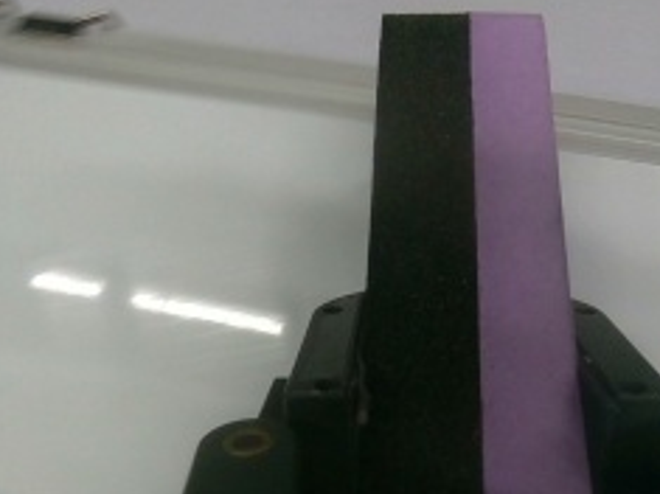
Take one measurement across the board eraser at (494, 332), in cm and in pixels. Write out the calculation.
Actual size ~ 3.0 cm
Edges: (360, 332), (571, 332)
Size in pixels = 571 - 360 = 211 px
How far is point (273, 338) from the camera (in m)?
0.13
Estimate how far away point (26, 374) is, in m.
0.13
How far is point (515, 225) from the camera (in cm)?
9.3
